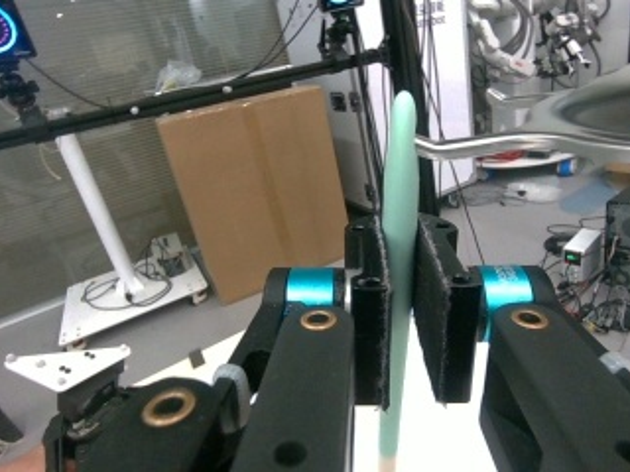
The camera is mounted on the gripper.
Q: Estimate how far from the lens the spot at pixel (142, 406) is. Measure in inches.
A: approximately 2.3 inches
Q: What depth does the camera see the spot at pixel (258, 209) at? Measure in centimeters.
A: approximately 202.0 centimeters
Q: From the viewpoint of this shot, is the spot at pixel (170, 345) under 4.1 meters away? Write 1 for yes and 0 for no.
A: 1
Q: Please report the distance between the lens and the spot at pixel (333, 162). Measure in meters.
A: approximately 2.112 meters
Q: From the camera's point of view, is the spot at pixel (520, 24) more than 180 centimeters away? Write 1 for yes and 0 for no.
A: 1
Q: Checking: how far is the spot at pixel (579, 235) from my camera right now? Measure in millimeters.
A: approximately 1695 millimeters
